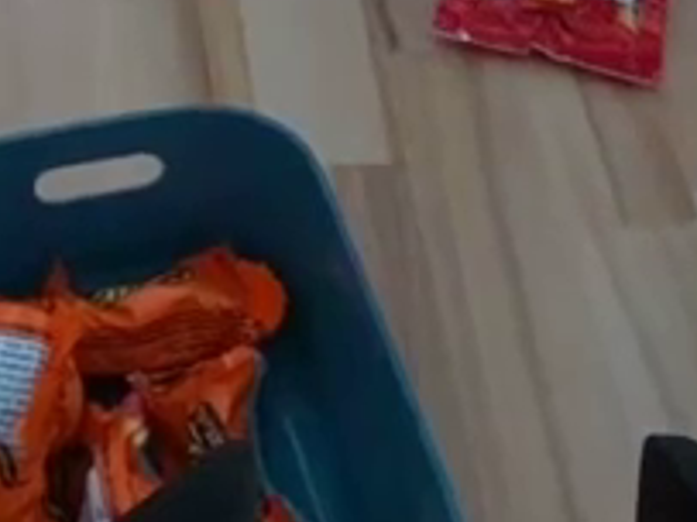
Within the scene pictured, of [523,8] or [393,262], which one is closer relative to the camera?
[393,262]

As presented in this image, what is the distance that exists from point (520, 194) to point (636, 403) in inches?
3.12

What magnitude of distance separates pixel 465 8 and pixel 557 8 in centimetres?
3.2

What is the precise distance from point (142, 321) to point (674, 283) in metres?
0.16

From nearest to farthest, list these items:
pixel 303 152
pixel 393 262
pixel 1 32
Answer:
pixel 303 152 → pixel 393 262 → pixel 1 32

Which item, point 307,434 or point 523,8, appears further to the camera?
point 523,8

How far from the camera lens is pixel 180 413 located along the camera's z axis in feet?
0.91

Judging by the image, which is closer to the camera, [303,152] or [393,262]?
[303,152]

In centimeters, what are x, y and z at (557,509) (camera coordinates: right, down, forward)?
(5.5, 6.6, 29.8)

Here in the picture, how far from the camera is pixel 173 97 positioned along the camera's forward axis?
14.59 inches

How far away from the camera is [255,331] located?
0.30 meters

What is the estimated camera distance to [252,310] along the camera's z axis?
0.974ft

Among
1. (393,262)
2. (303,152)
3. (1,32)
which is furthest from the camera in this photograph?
(1,32)

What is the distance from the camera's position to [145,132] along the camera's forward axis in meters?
0.29

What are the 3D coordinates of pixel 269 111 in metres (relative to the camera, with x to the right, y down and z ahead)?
(-0.026, -0.049, 0.372)

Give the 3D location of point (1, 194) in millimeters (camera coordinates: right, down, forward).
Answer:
(-89, -17, 287)

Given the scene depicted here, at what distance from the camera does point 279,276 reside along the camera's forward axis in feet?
1.00

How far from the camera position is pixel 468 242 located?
1.141 feet

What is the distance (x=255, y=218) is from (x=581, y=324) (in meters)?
0.10

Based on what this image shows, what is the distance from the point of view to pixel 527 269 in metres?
0.34

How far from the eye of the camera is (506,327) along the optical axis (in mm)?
331

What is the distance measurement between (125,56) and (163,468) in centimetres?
16.3

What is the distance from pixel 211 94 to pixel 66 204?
0.09 meters
